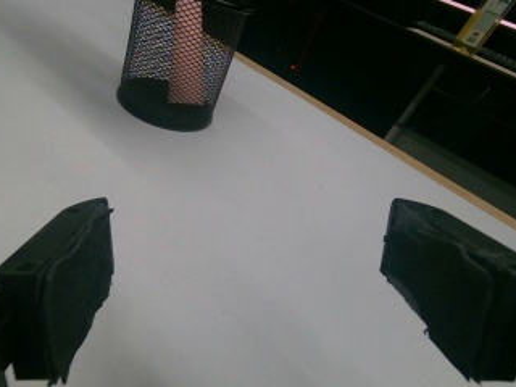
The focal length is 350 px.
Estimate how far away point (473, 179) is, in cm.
146.6
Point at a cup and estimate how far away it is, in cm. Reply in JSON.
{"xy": [178, 65], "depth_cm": 24.8}
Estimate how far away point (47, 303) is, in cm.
6.1
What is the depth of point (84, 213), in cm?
8.4
